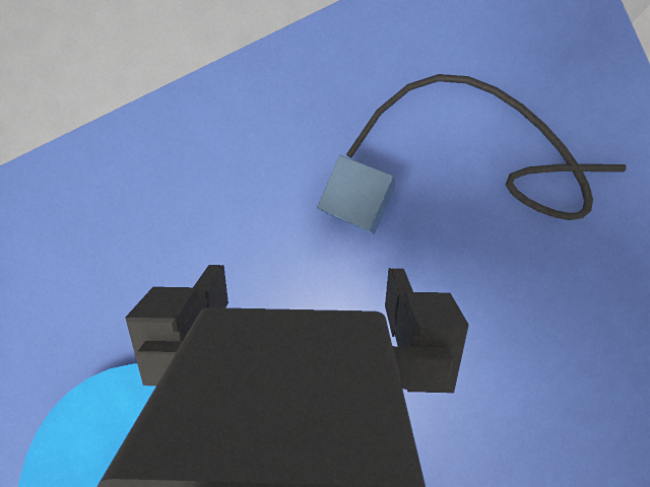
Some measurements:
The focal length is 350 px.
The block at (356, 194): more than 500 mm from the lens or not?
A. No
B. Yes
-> A.
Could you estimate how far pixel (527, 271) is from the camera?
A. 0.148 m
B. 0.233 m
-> B.
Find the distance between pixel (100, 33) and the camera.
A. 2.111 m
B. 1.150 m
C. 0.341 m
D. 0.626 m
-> B.
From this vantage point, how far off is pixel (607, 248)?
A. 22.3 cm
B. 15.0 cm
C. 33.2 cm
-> A.
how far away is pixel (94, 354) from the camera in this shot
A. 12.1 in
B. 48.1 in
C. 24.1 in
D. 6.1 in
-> A.
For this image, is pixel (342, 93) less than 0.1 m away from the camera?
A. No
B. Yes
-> A.
